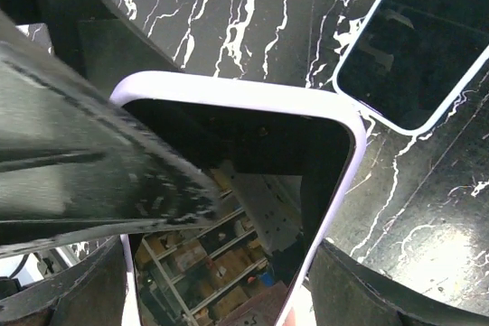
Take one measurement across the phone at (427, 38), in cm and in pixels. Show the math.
Physical span: about 7.5 cm
Endpoints: (375, 3), (476, 71)
Span in the image = sqrt((476 - 375)^2 + (71 - 3)^2) = 122 px
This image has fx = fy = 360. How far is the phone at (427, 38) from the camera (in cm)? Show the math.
Distance from the camera = focal length * physical span / span in the image = 360 * 7.5 / 122 = 22.1 cm
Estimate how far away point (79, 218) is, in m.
0.097
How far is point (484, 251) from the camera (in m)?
0.220
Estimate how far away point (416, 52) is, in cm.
21.8
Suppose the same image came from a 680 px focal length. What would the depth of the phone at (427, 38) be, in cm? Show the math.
Distance from the camera = focal length * physical span / span in the image = 680 * 7.5 / 122 = 41.8 cm
